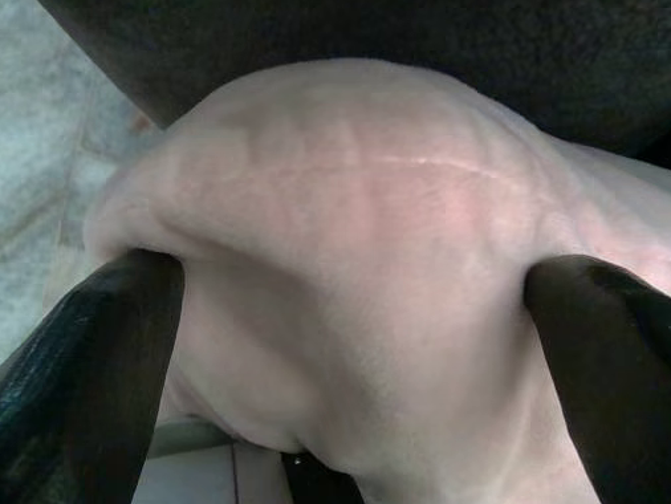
Is the pillow near <358, 228> less than 7.9 inches away from where the picture was taken? Yes or no?
Answer: yes
What's the depth to the spot at pixel <667, 338>?
Answer: ~2.7 inches
What is the true 3D distance from the pillow near <358, 228> to the spot at pixel <531, 194>?
Answer: ~1.3 inches
The spot at pixel <55, 76> is how far from the camera?
Answer: ~16.5 inches
How far off is the spot at pixel <141, 373> from whoever took this picture?
Answer: ~3.2 inches
At what distance from the camera does the spot at pixel <230, 287> appear?
Answer: ~3.7 inches
